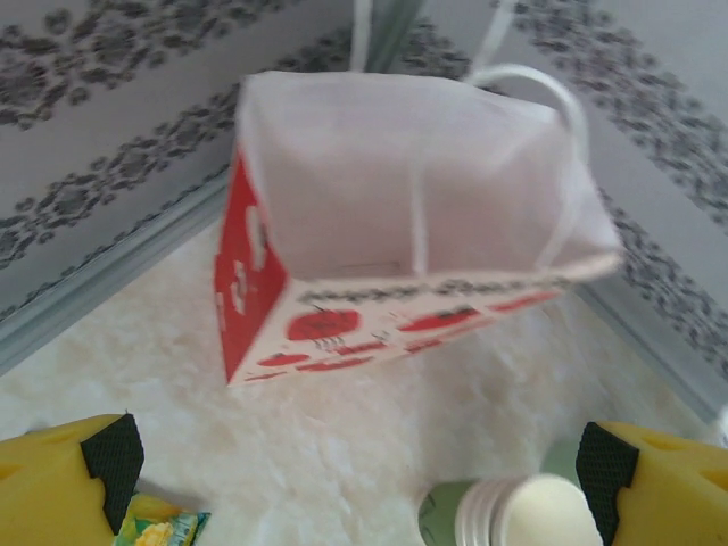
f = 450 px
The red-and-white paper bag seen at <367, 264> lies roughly 41 cm from the fingertips.
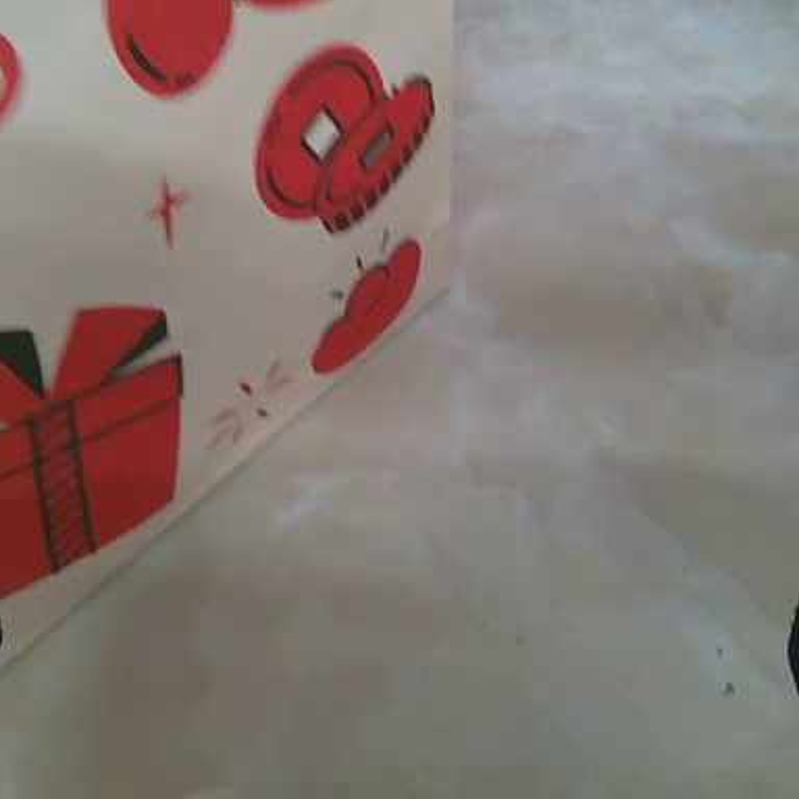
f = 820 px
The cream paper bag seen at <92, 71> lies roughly 8 cm from the fingertips.
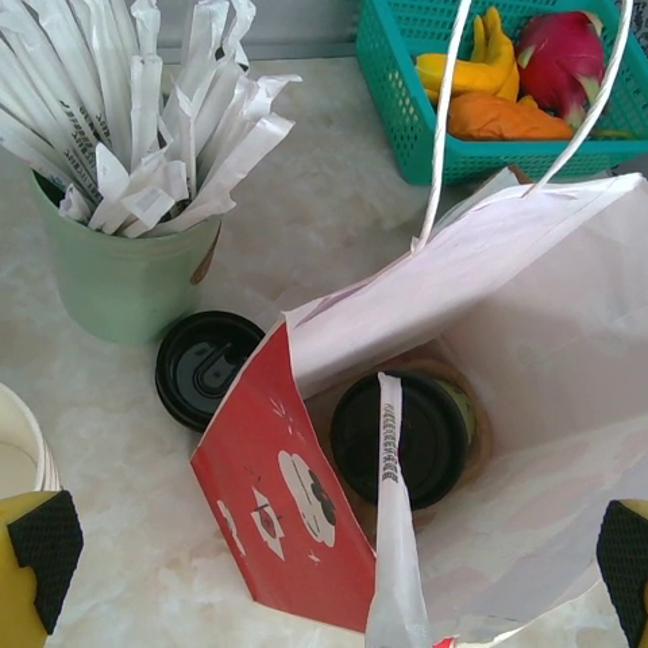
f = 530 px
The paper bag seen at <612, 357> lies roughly 27 cm from the fingertips.
